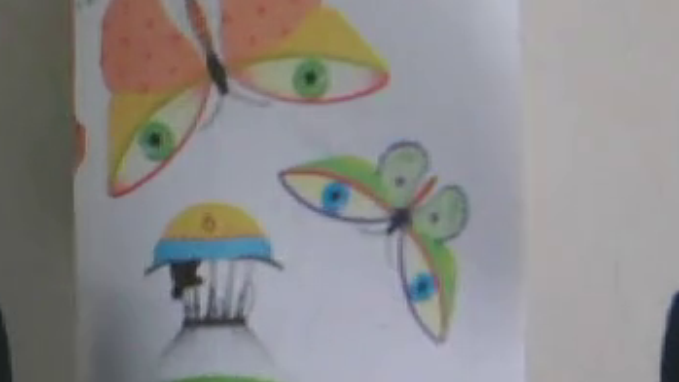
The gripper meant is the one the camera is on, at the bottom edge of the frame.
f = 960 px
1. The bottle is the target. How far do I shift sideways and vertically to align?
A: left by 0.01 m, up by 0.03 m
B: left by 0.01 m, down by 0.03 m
A
